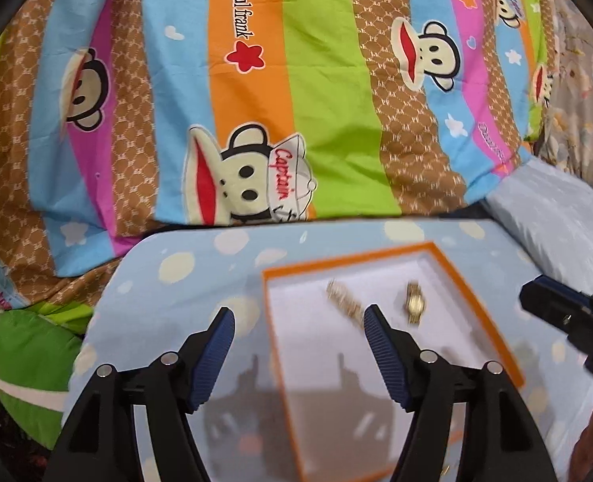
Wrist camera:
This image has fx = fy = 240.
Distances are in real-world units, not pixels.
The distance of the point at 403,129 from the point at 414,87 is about 12.4 centimeters.
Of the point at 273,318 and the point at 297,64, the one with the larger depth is the point at 297,64.
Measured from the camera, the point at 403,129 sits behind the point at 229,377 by 19.3 centimeters.
